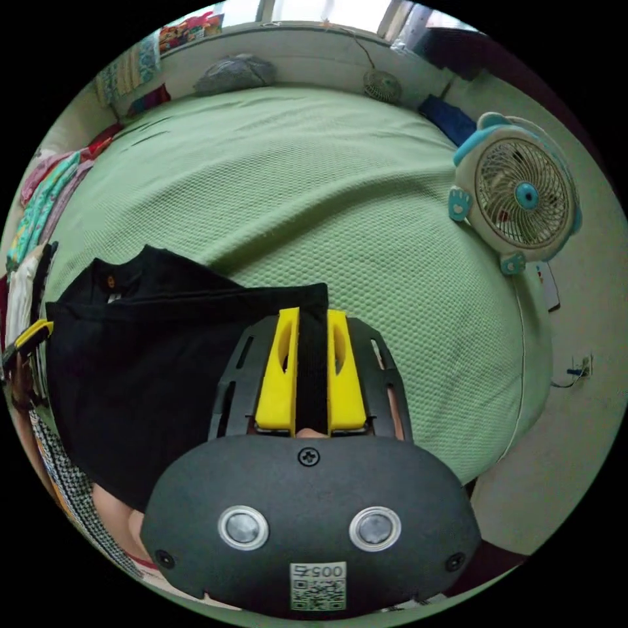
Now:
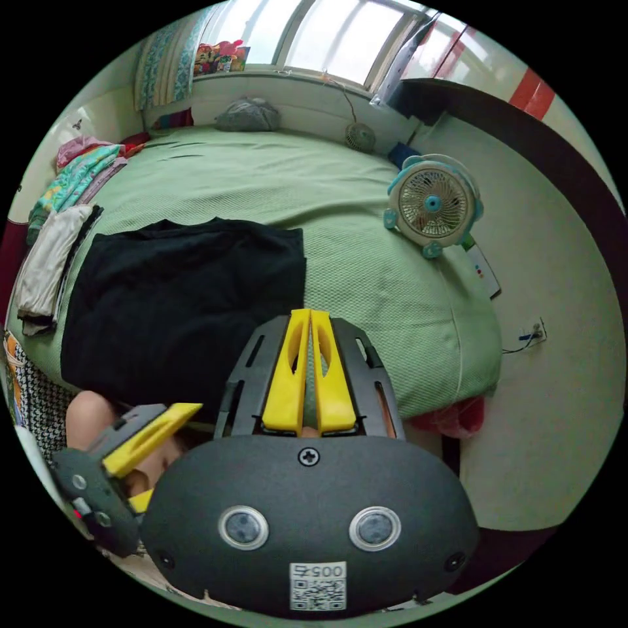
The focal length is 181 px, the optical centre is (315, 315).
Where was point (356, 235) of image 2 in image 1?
[419, 243]
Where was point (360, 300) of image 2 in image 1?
[424, 396]
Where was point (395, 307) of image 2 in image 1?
[467, 381]
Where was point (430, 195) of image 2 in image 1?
[523, 182]
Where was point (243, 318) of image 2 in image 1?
hidden
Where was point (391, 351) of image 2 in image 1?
[447, 452]
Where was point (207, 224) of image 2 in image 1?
[137, 264]
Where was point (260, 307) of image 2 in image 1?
hidden
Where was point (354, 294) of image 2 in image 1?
[417, 386]
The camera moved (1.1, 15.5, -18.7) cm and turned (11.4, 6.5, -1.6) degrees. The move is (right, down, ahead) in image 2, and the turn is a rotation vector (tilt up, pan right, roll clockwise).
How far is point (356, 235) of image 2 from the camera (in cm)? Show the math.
In image 1: (419, 243)
Lens distortion: too large to triangulate
Depth by eye: about 42.5 cm
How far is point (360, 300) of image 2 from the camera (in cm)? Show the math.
In image 1: (424, 396)
Lens distortion: too large to triangulate
Depth by eye: about 34.8 cm
